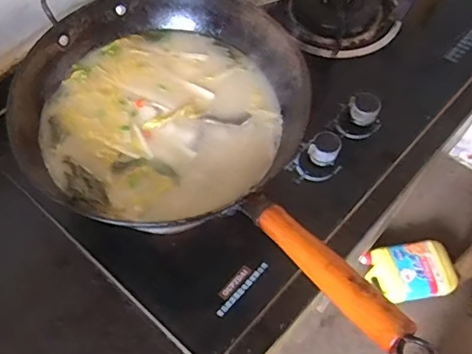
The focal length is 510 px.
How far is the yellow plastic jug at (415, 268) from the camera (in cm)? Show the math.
Edges: (364, 278), (452, 264)
Physical size: about 23.5 cm
Size in pixels = sqrt((452 - 364)^2 + (278 - 264)^2) = 89 px
Distance = focal length * physical size / size in pixels = 510 * 23.5 / 89 = 134.7 cm
